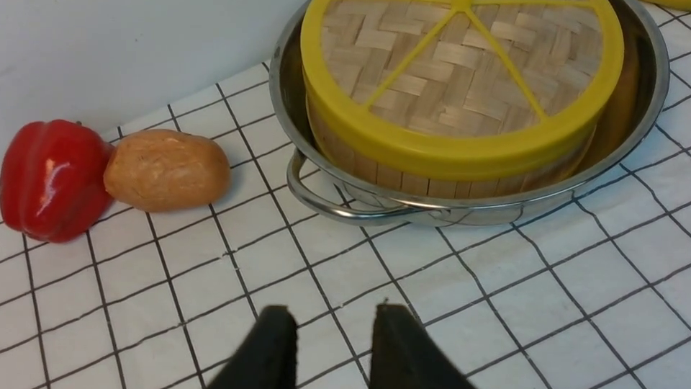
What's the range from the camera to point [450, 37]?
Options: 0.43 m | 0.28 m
0.43 m
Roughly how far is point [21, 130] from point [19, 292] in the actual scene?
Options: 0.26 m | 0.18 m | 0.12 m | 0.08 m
0.12 m
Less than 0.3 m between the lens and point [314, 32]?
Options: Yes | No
No
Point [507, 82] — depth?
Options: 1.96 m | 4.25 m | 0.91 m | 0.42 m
0.42 m
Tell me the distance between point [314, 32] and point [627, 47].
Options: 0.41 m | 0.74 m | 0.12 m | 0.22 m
0.22 m
